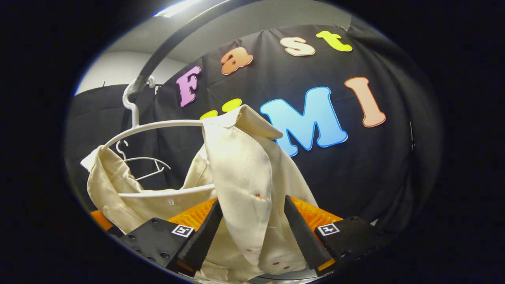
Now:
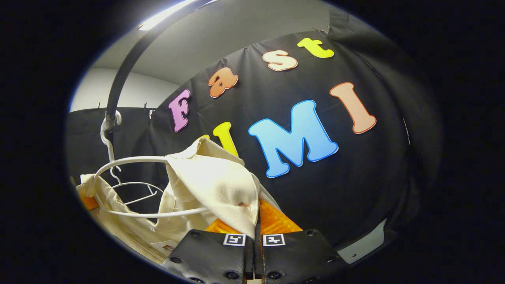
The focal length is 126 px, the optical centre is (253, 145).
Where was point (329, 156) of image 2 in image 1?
[337, 143]
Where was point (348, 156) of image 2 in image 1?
[355, 146]
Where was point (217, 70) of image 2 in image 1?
[231, 49]
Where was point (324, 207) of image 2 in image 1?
[325, 195]
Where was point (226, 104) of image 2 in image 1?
[238, 81]
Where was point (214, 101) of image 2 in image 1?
[225, 78]
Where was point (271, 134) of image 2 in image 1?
[283, 114]
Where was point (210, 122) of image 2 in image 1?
[219, 98]
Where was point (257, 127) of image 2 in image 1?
[270, 106]
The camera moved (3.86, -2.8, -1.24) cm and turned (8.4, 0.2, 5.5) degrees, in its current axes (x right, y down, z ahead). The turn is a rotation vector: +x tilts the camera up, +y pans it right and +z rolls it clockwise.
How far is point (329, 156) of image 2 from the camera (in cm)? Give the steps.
Same point in image 1: (337, 143)
Lens distortion: too large to triangulate
Estimated depth ≈ 48.2 cm
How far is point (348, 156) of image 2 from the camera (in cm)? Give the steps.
Same point in image 1: (355, 146)
Lens distortion: too large to triangulate
Estimated depth ≈ 45.5 cm
